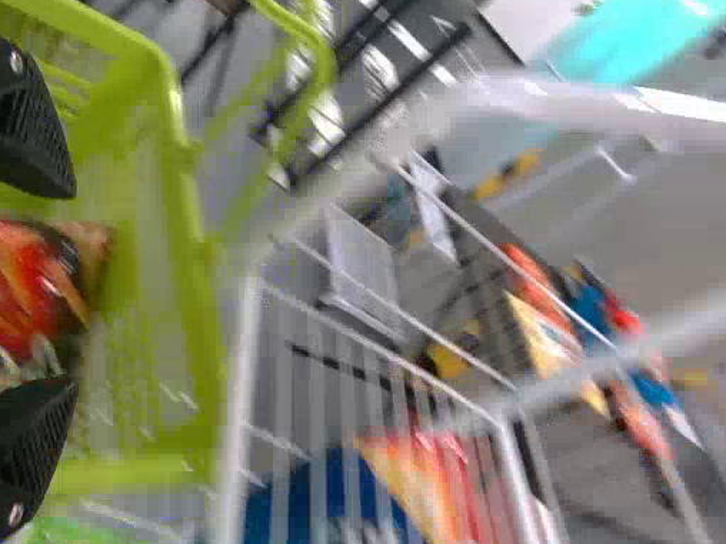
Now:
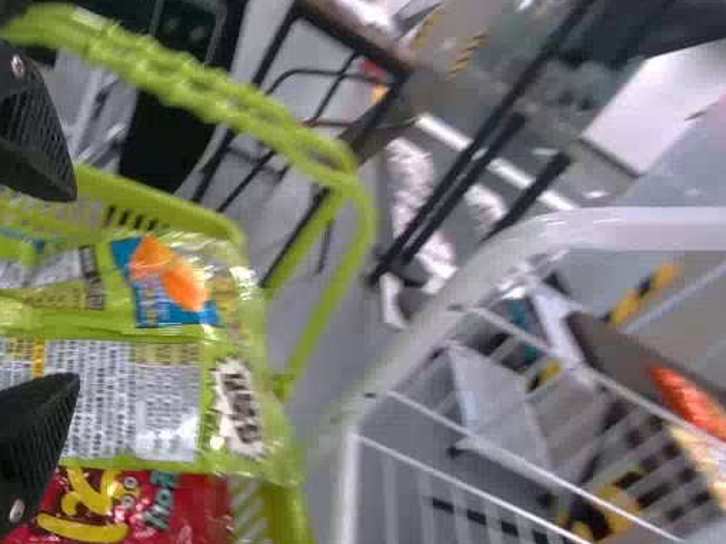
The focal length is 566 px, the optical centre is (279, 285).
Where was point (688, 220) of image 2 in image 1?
[606, 98]
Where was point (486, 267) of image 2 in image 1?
[411, 121]
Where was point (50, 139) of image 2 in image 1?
on the gripper
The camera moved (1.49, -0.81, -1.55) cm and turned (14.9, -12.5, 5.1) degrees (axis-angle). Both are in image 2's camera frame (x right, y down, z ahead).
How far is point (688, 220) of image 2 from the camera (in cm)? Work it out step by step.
Match in image 1: (606, 98)
Lens distortion: small
Corrected for the turn = (606, 98) rotated by (-14.9, 12.5, -5.1) degrees = (755, 199)
Disparity in x = 755 − 688 = 67 px
Pixels from centre = 755 − 279 = 476 px
Depth = (focal length × move right − pixels from centre × move ahead) ÷ disparity = (566 × 1.49 − 476 × (-1.55)) ÷ 67 = (843.34 − (-737.8)) ÷ 67 = 1581.14 ÷ 67 = 23.6 cm
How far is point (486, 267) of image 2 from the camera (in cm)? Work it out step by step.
Match in image 1: (411, 121)
Lens distortion: small
Corrected for the turn = (411, 121) rotated by (-14.9, 12.5, -5.1) degrees = (532, 250)
Disparity in x = 532 − 486 = 46 px
Pixels from centre = 532 − 279 = 253 px
Depth = (focal length × move right − pixels from centre × move ahead) ÷ disparity = (566 × 1.49 − 253 × (-1.55)) ÷ 46 = (843.34 − (-392.15)) ÷ 46 = 1235.49 ÷ 46 = 26.9 cm
